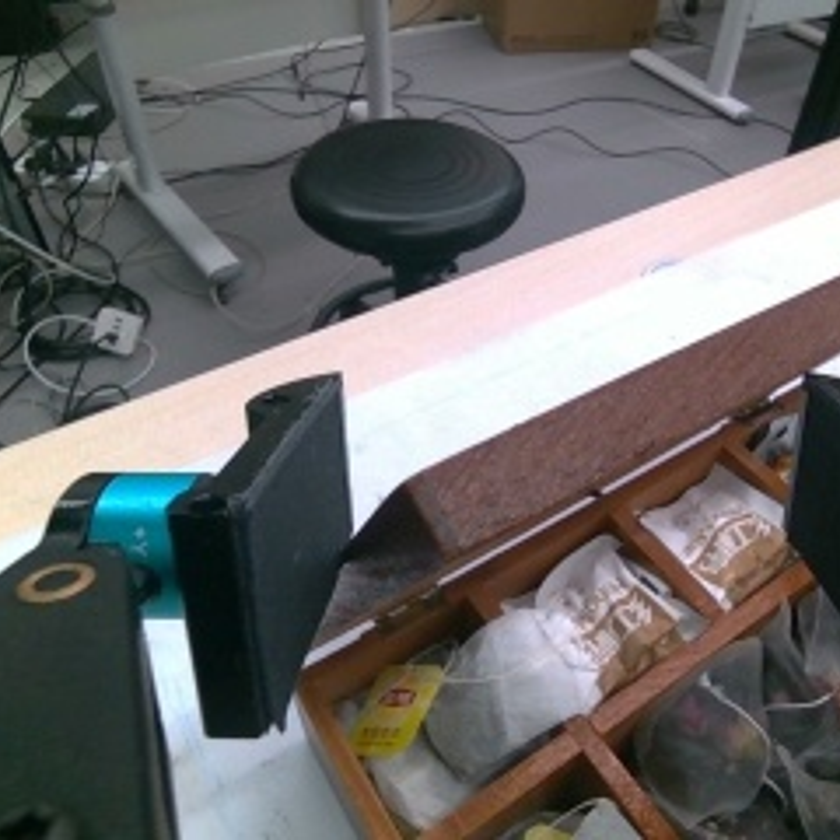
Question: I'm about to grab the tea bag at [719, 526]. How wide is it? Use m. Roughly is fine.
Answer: 0.05 m

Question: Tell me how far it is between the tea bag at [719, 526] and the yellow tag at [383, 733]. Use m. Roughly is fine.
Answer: 0.14 m

